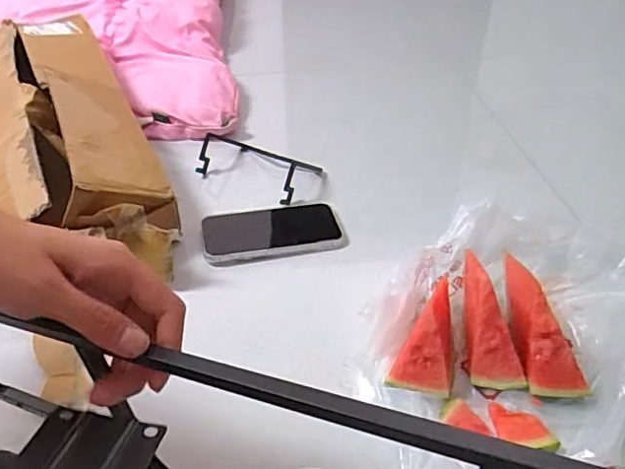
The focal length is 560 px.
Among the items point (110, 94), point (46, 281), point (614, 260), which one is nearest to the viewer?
point (46, 281)

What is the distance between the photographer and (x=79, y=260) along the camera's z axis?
0.957 ft

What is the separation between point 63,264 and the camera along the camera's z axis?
0.948 feet

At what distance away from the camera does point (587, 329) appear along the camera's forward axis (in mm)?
551

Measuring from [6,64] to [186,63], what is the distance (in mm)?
294

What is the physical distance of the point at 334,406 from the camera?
0.258 metres

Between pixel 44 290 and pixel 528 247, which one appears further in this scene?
pixel 528 247

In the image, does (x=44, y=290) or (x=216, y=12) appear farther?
(x=216, y=12)

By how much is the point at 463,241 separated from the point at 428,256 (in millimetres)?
39

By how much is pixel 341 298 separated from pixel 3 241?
0.377 metres

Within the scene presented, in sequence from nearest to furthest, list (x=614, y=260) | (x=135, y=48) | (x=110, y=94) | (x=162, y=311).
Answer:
(x=162, y=311) → (x=614, y=260) → (x=110, y=94) → (x=135, y=48)

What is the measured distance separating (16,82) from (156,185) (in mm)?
297

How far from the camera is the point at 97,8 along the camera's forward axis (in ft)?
3.751

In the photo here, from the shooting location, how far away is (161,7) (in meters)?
1.111

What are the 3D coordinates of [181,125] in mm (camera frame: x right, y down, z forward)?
(-201, -166, 841)

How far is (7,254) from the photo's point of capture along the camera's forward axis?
28.1 centimetres

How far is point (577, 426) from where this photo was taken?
0.473 m

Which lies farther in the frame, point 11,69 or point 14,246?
point 11,69

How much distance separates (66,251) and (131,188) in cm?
30.3

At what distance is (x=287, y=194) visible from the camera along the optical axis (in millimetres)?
709

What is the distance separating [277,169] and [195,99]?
0.661 feet

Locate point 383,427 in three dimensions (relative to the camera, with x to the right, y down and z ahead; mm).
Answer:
(31, 85, 250)

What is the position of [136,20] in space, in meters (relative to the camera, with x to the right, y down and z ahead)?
(-0.349, -0.424, 1.081)
